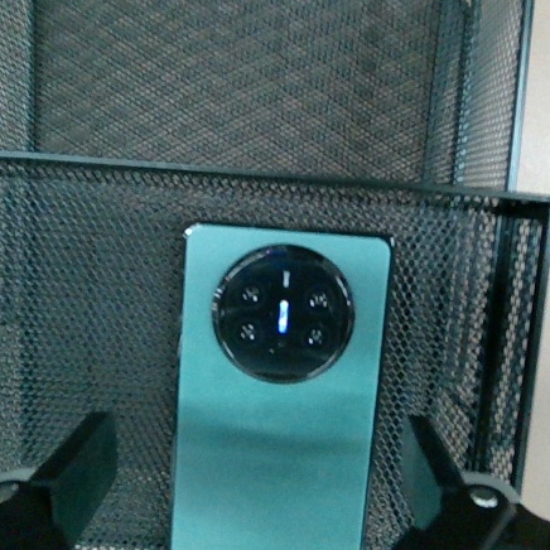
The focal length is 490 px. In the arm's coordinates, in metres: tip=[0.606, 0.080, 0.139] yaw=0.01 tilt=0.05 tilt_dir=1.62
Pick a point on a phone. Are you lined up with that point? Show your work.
Phone: pixel (274, 386)
Going straight down, the gripper lands at: (264, 423)
Gap right in the picture ≈ 0.003 m
Gap up in the picture ≈ 0.013 m
Picture right, in the arm's axes = (cos(yaw), sin(yaw)) = (cos(0.01), sin(0.01)) = (1.000, 0.010)
Picture up, in the arm's axes = (-sin(yaw), cos(yaw)) = (-0.010, 1.000)
Move = gap right × picture right + gap up × picture up = 0.003 × (1.000, 0.010) + 0.013 × (-0.010, 1.000) = (0.003, 0.013) m
New position = tip + move = (0.606, 0.080) + (0.003, 0.013) = (0.609, 0.093) m
Length of the move = √(0.003² + 0.013²) = 0.013 m
Lined up (within 0.02 m)? 0.013 < 0.02, so yes
